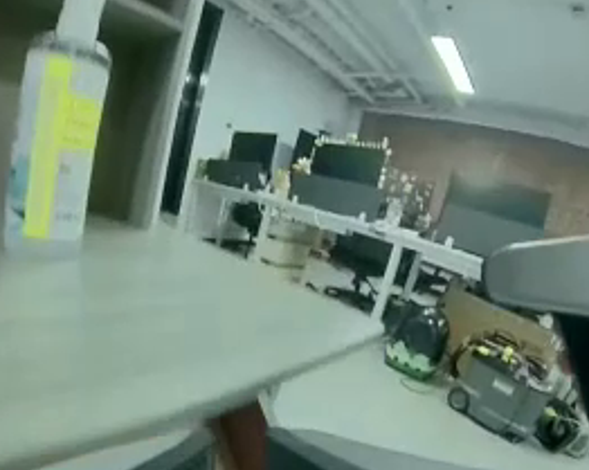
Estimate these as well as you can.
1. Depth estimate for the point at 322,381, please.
about 1.61 m
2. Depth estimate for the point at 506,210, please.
about 1.93 m
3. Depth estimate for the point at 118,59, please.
about 0.45 m
